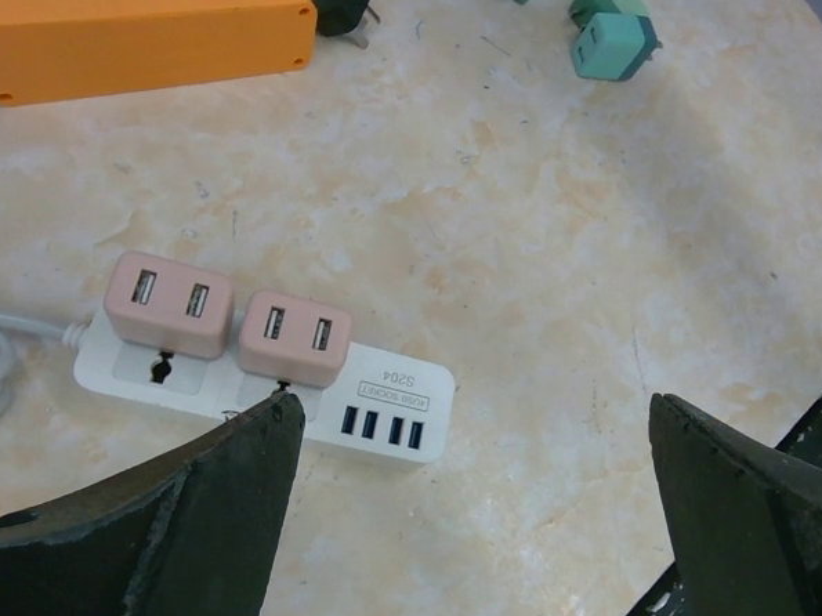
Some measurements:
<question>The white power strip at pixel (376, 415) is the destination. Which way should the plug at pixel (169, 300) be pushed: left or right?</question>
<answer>Right</answer>
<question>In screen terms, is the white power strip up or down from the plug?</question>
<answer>Down</answer>
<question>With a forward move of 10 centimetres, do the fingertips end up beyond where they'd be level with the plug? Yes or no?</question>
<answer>Yes</answer>
